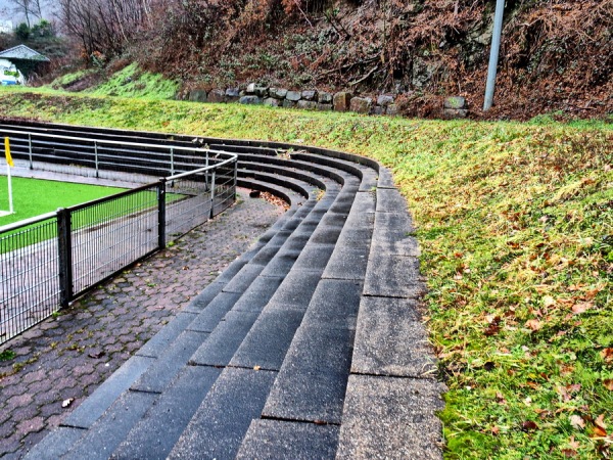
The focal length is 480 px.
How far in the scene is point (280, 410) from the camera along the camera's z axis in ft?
7.17

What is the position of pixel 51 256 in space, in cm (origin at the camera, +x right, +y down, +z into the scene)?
(-258, 26, 485)

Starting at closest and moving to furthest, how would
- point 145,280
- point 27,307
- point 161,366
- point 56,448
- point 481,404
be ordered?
point 481,404
point 56,448
point 161,366
point 27,307
point 145,280

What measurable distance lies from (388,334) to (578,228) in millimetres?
1589

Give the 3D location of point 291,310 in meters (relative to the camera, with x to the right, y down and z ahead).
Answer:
(-0.11, 0.60, 3.59)

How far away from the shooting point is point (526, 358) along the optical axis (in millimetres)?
2270

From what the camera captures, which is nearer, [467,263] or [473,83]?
[467,263]

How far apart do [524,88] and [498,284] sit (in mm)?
13185

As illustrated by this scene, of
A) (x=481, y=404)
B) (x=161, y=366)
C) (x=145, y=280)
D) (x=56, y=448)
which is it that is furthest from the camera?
(x=145, y=280)

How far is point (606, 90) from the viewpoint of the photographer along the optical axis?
12.8m

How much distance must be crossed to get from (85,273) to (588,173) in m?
5.18

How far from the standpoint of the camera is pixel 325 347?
109 inches

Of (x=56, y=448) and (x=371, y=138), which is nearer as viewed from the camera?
(x=56, y=448)

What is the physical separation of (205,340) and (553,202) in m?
2.96

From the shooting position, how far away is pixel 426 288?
338cm

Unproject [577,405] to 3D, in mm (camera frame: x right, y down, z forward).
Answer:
(1071, 692, 1891)

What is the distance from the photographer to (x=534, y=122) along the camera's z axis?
39.5 ft

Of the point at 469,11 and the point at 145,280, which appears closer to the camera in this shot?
the point at 145,280

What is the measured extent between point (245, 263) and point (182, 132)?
38.5 ft

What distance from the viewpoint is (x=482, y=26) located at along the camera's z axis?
15961 mm

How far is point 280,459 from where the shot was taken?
188 centimetres

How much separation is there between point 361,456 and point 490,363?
902 millimetres

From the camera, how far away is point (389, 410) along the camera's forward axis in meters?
2.08
